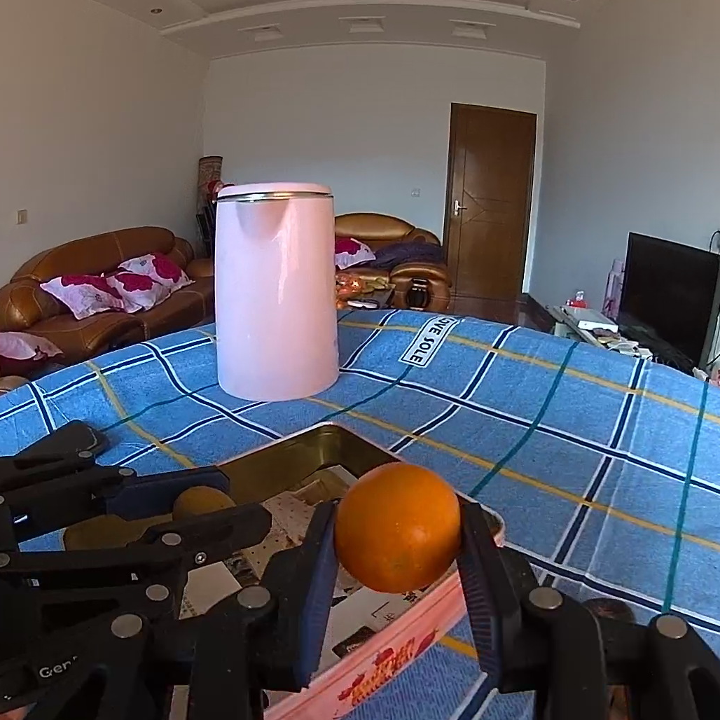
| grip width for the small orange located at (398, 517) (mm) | 32 |
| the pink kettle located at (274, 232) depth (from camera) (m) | 0.36 |
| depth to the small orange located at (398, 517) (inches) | 4 |
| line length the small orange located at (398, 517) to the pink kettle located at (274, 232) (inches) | 13 |
